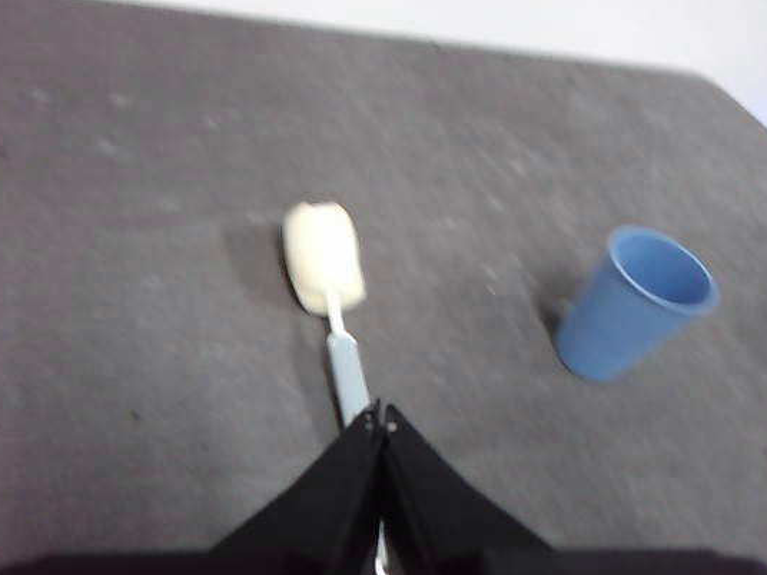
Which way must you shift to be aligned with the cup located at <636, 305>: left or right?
right

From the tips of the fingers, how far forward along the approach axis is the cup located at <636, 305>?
roughly 30 cm

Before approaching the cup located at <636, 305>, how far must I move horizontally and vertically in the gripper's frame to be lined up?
right by 18 cm, down by 9 cm

